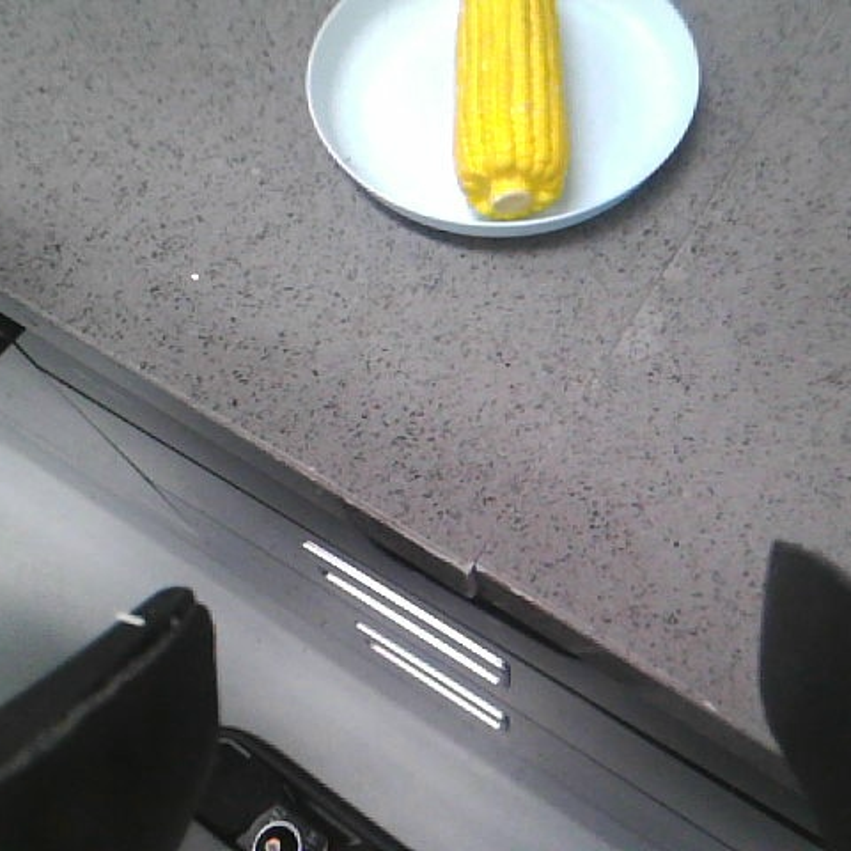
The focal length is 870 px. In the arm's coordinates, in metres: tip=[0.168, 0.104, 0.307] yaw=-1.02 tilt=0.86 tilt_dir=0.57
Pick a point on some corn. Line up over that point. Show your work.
Corn: pixel (511, 124)
Spot straight below the gripper: (520, 793)
Error right in the image ≈ 0.008 m
Error up in the image ≈ 0.248 m
Image right, in the arm's axes = (cos(yaw), sin(yaw)) = (cos(-1.02), sin(-1.02)) = (0.523, -0.852)
Image up, in the arm's axes = (-sin(yaw), cos(yaw)) = (0.852, 0.523)
Move = error right * image right + error up * image up = 0.008 * (0.523, -0.852) + 0.248 * (0.852, 0.523) = (0.215, 0.123) m
Goal = tip + move = (0.168, 0.104) + (0.215, 0.123) = (0.383, 0.227) m
Distance to move = sqrt(0.215^2 + 0.123^2) = 0.248 m
Lined up to begin with (within 0.02 m)? 0.248 >= 0.02, so no
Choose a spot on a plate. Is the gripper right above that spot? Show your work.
Plate: pixel (382, 61)
Spot straight below the gripper: (520, 793)
Error right in the image ≈ -0.055 m
Error up in the image ≈ 0.338 m
Image right, in the arm's axes = (cos(yaw), sin(yaw)) = (cos(-1.02), sin(-1.02)) = (0.523, -0.852)
Image up, in the arm's axes = (-sin(yaw), cos(yaw)) = (0.852, 0.523)
Move = error right * image right + error up * image up = -0.055 * (0.523, -0.852) + 0.338 * (0.852, 0.523) = (0.259, 0.224) m
Goal = tip + move = (0.168, 0.104) + (0.259, 0.224) = (0.427, 0.328) m
Distance to move = sqrt(0.259^2 + 0.224^2) = 0.342 m
Lined up (within 0.02 m)? 0.342 >= 0.02, so no
